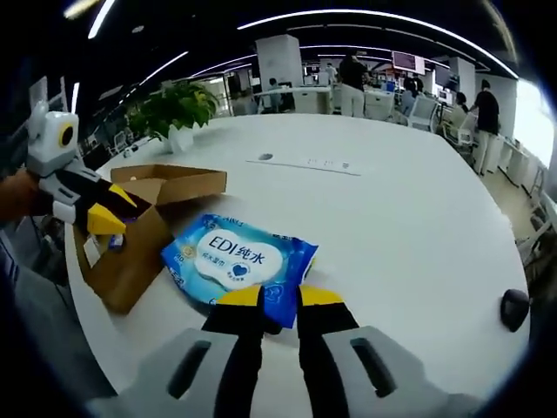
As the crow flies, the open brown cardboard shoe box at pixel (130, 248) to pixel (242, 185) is 10.2 in.
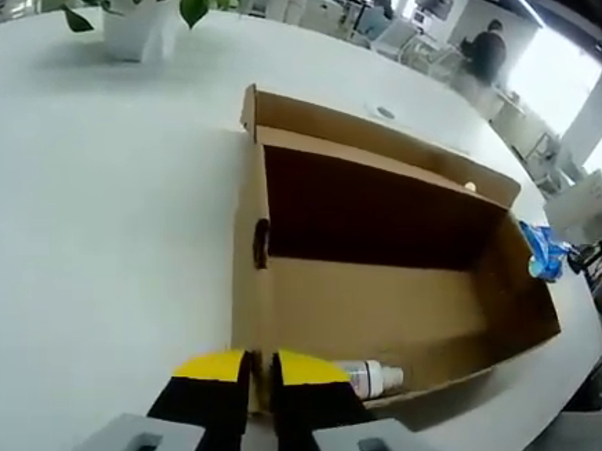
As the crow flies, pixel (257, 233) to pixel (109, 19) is 18.3 in.
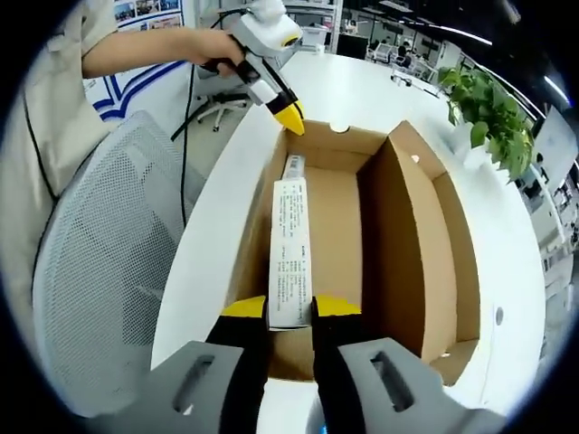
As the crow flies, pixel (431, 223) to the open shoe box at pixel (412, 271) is 3.4 in.
